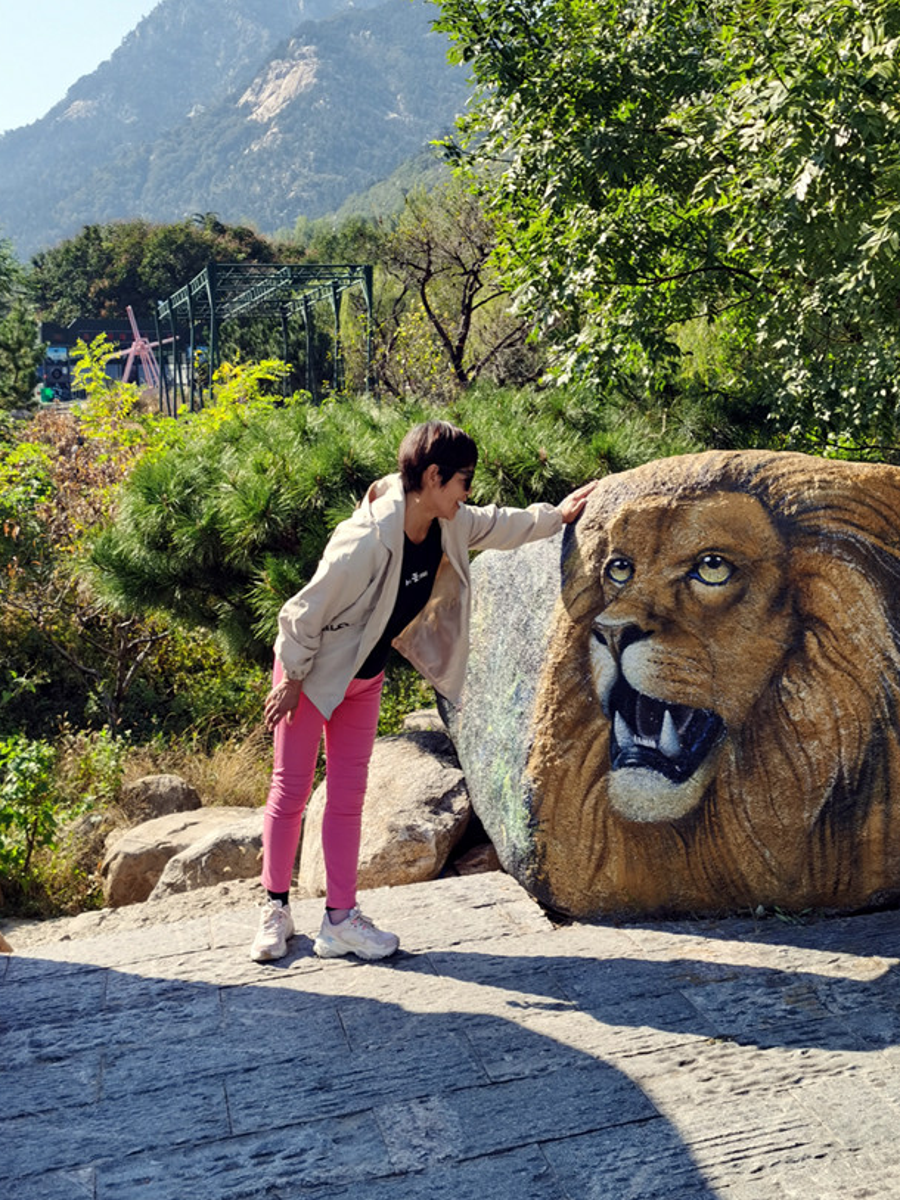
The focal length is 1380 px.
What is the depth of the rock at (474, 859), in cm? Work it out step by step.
Opposite edges: (453, 864), (498, 856)
Physical size ≈ 15.7 cm
Size in the image = sqrt((498 - 453)^2 + (864 - 856)^2) = 46 px
Distance from the camera = focal length * physical size / size in the image = 1380 * 15.7 / 46 = 471.0 cm
